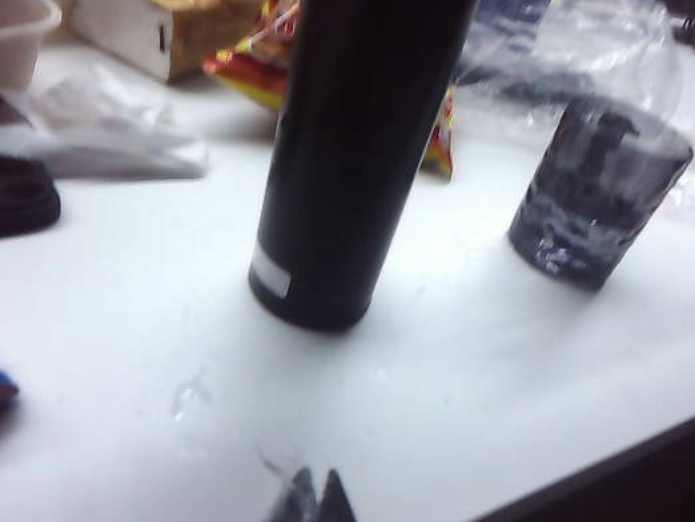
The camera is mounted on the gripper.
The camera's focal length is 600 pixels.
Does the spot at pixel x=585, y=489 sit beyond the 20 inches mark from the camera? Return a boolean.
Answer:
False
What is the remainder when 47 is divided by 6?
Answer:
The remainder is 5.
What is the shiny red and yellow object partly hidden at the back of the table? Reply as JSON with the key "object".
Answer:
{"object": "snack packet"}
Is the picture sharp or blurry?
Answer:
Rather blurry
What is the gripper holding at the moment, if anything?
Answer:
Nothing
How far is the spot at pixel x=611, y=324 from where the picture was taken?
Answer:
14.1 inches.
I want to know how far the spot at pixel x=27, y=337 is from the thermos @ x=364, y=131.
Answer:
My estimate is 6.3 inches.
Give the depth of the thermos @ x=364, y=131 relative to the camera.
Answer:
It's about 9.1 inches away.
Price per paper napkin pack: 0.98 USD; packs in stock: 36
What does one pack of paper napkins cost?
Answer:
One pack of paper napkins costs 0.98 USD.
